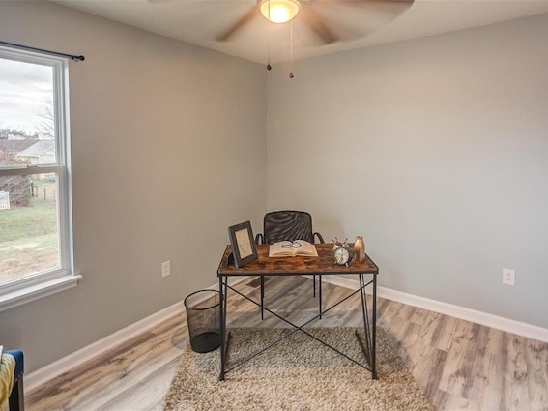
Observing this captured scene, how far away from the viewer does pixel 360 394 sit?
2.02 meters

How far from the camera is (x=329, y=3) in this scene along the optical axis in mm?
1753

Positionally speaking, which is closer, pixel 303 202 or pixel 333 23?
pixel 333 23

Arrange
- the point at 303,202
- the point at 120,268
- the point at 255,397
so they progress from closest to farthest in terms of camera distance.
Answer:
the point at 255,397 → the point at 120,268 → the point at 303,202

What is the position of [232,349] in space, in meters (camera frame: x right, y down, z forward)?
(-0.29, 0.99, 2.47)

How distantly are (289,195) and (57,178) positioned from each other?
2256 mm

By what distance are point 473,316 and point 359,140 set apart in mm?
1742

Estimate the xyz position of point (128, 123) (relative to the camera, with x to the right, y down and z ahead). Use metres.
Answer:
(-1.03, -0.58, 2.51)

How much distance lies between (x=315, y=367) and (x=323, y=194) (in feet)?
5.88

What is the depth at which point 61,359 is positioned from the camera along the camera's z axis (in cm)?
222

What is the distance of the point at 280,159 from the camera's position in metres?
3.87

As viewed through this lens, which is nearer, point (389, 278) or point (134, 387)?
point (134, 387)

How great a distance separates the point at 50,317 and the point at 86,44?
5.62 feet

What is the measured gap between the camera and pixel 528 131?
2.59 m

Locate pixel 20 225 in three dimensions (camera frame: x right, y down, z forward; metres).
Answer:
(-1.49, 0.12, 2.08)

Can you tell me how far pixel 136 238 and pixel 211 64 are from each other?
1.63 metres

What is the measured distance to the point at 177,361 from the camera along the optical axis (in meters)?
2.33

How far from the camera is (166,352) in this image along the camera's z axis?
2.44 metres

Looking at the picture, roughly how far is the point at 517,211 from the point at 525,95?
820 millimetres

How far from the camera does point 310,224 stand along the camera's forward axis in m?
3.24

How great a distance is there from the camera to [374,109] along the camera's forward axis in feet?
10.6

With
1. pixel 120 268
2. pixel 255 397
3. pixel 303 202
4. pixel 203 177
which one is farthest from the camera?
pixel 303 202

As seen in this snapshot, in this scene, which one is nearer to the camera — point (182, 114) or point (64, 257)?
point (64, 257)
